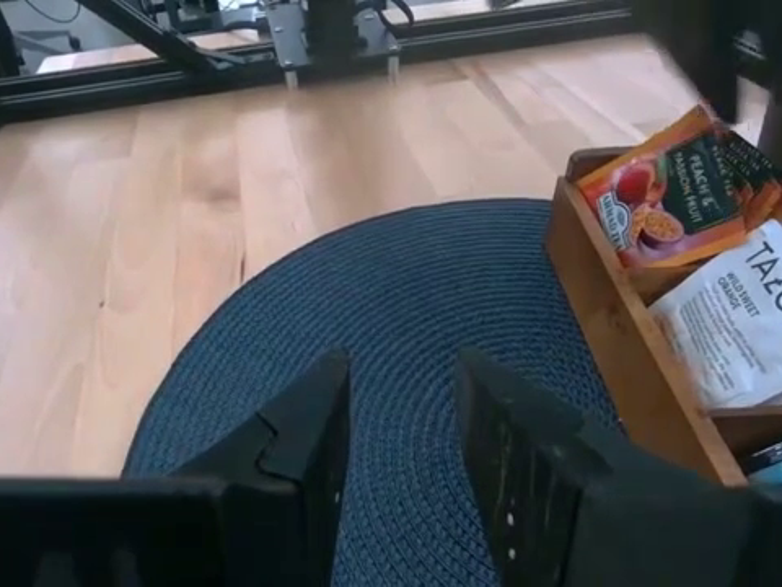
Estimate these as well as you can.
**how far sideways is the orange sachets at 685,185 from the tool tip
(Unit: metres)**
right by 0.141 metres

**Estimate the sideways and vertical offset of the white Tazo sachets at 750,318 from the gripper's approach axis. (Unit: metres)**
right by 0.141 metres, then down by 0.025 metres

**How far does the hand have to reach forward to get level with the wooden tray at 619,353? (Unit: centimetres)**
11.6 centimetres

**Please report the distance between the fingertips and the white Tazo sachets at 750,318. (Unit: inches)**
6.7 inches

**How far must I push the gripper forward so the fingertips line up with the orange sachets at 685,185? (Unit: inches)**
6.0 inches

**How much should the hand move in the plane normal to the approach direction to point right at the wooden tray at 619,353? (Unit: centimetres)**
right by 10.5 centimetres, then down by 5.3 centimetres

